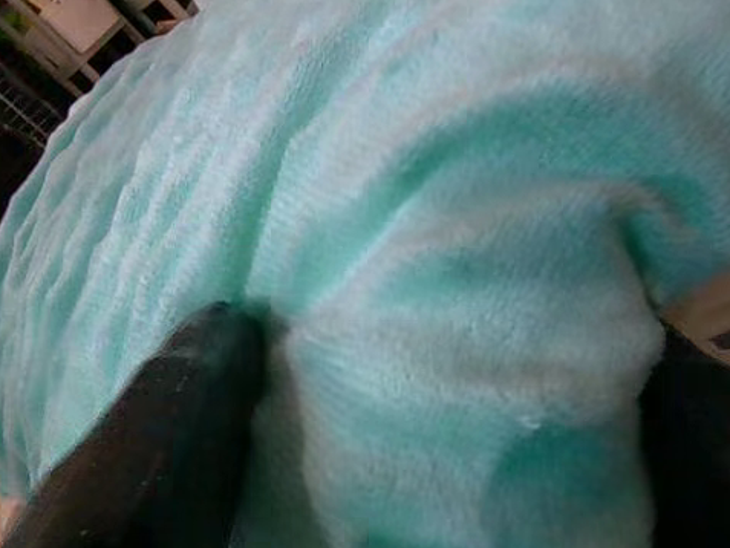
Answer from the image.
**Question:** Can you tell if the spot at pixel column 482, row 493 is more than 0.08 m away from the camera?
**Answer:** no

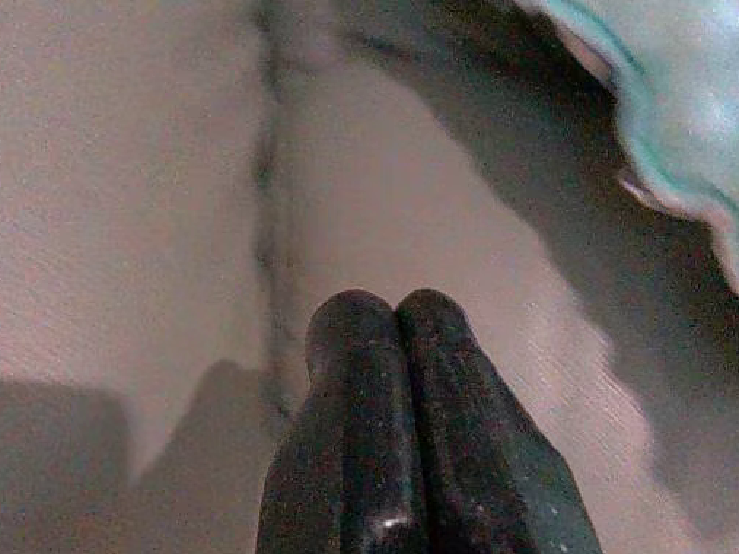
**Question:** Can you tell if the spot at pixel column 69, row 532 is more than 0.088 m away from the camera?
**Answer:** yes

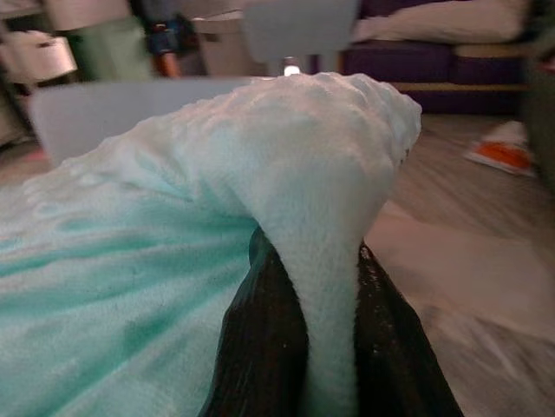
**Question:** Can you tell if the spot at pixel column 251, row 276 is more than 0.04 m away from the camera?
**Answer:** yes

